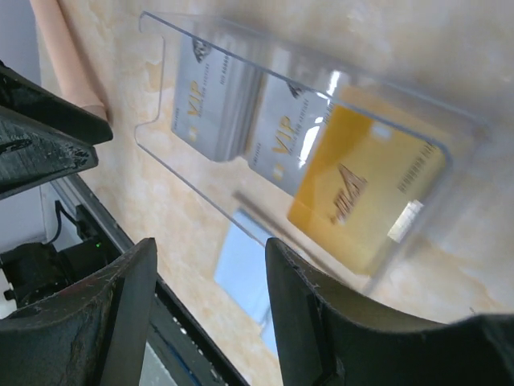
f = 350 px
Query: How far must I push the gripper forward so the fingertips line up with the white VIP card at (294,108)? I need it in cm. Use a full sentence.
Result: The along-axis distance from the fingertips to the white VIP card at (294,108) works out to 10.2 cm.
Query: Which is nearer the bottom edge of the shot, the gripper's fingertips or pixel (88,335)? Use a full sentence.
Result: Pixel (88,335) is closer to the bottom edge than the gripper's fingertips.
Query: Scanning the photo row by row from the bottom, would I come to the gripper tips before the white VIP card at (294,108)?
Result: Yes.
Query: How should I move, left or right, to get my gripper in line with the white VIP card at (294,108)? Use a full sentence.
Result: To line up with the white VIP card at (294,108), the gripper must shift right.
